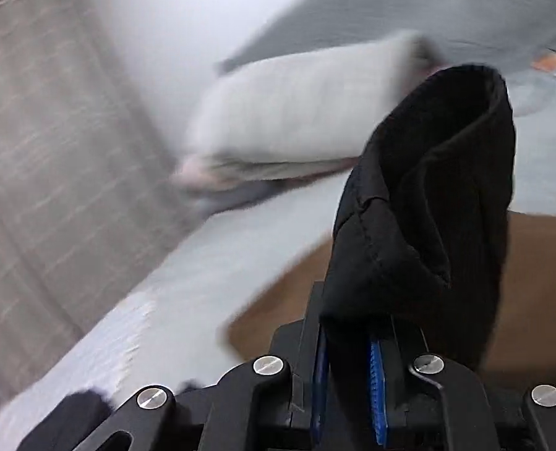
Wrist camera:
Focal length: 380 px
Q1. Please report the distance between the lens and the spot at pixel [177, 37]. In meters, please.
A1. Around 2.390m.

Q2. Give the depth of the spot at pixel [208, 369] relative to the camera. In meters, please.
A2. Estimated at 0.725m.

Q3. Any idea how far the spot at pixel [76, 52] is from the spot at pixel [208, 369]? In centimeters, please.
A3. Somewhere around 303.4cm.

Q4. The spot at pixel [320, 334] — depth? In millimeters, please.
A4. I'd estimate 95mm.

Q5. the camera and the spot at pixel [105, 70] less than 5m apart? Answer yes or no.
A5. yes

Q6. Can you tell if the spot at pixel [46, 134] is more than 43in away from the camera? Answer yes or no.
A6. yes

